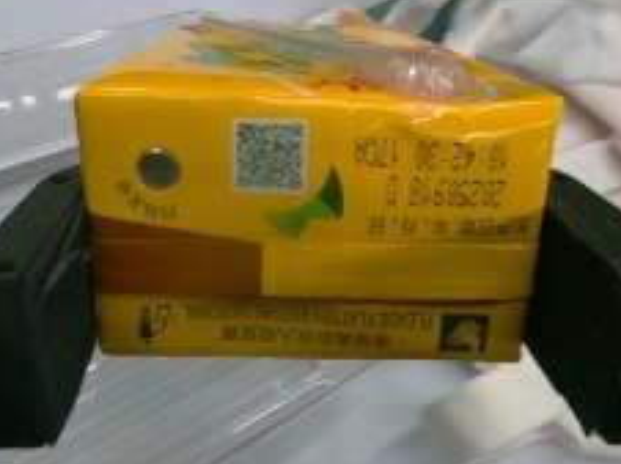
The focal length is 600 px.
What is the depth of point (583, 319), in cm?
7.5
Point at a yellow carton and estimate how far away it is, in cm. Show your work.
Position in the image: (314, 204)
Edges: (87, 191), (543, 199)
Apparent size = sqrt((543 - 87)**2 + (199 - 191)**2) = 456 px
Physical size ~ 6.2 cm
Distance from the camera = focal length * physical size / apparent size = 600 * 6.2 / 456 = 8.2 cm
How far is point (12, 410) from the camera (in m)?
0.071
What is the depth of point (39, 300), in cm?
6.9
